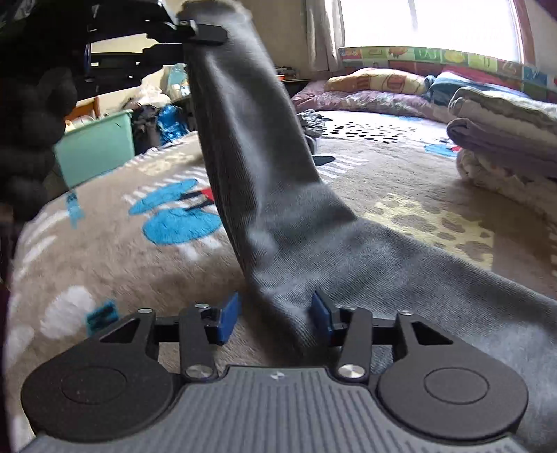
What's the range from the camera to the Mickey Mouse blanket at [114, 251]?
The Mickey Mouse blanket at [114, 251] lies at roughly 25.1 cm from the camera.
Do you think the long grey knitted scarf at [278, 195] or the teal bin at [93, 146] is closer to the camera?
Measured from the camera, the closer of the long grey knitted scarf at [278, 195] and the teal bin at [93, 146] is the long grey knitted scarf.
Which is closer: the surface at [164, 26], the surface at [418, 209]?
In this photo, of the surface at [164, 26] and the surface at [418, 209], the one closer to the camera is the surface at [164, 26].
